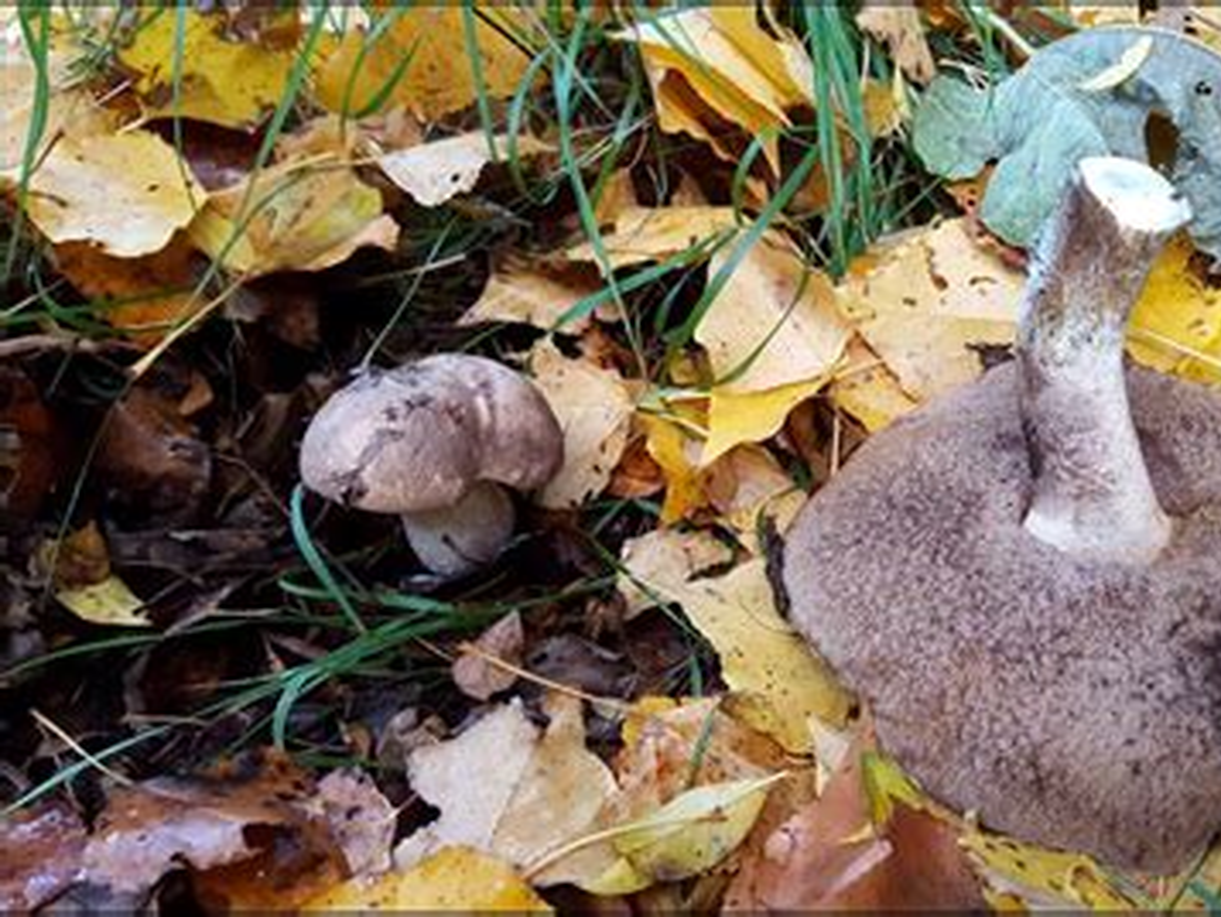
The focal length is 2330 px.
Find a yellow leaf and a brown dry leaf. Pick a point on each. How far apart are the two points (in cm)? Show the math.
Yellow leaf: pixel (292, 220), depth ≈ 60.0 cm
Brown dry leaf: pixel (200, 822), depth ≈ 48.7 cm
Difference across the image ≈ 13.7 cm
Depth difference = 60.0 − 48.7 = 11.3 cm
Total distance = √(difference across the image² + depth difference²) = √(13.7² + 11.3²) = 17.8 cm
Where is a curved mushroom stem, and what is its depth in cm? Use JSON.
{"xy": [1092, 364], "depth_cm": 48.7}
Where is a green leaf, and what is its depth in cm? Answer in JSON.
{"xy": [1116, 124], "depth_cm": 59.7}
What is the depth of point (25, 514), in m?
0.582
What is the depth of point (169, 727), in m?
0.543
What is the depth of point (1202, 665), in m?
0.468
